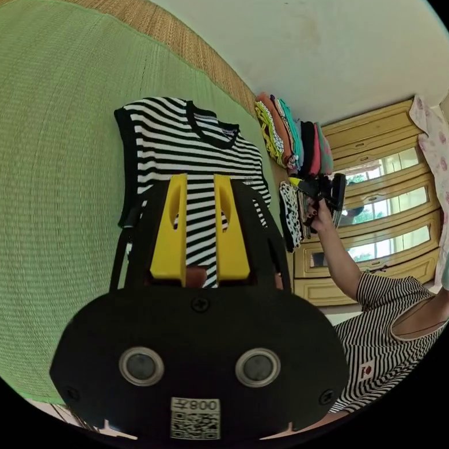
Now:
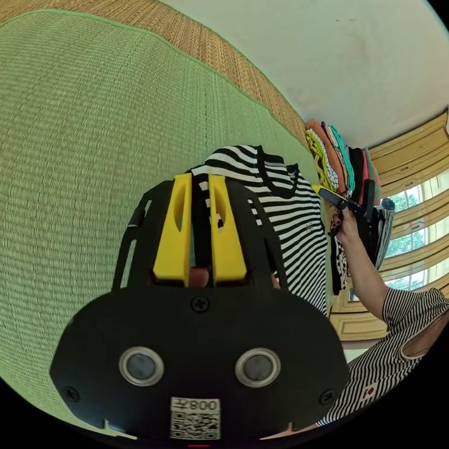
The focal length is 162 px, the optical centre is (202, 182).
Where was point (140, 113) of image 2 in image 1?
[92, 71]
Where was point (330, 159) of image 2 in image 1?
[277, 127]
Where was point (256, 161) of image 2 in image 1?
[185, 111]
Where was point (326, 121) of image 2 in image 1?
[275, 94]
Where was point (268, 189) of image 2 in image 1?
[197, 134]
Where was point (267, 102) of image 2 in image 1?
[211, 72]
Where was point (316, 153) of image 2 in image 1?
[264, 121]
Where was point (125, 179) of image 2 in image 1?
[77, 110]
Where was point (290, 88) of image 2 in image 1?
[239, 62]
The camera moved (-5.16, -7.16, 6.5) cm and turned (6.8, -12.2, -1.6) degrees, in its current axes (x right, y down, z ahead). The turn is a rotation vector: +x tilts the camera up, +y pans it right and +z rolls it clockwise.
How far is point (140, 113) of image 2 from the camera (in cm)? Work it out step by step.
In image 1: (92, 71)
Lens distortion: too large to triangulate
Depth by eye ≈ 15.7 cm
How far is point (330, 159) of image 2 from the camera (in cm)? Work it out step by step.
In image 1: (277, 127)
Lens distortion: too large to triangulate
Depth by eye ≈ 56.8 cm
